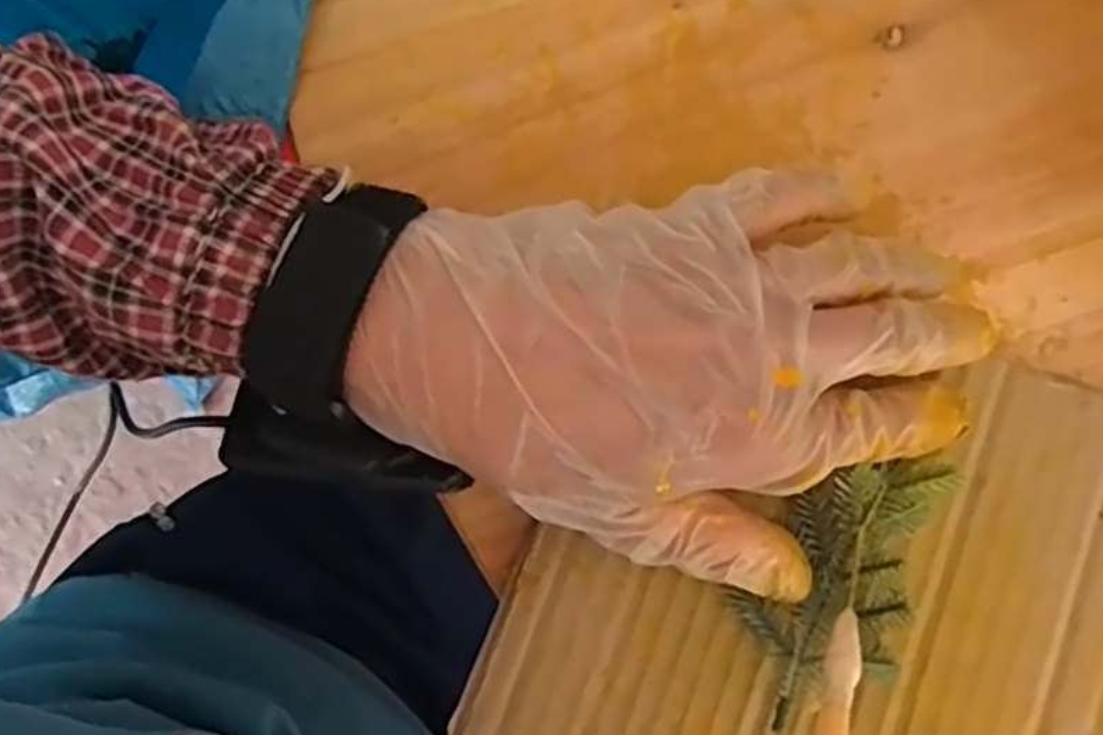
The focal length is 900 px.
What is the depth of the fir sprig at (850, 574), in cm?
25.4
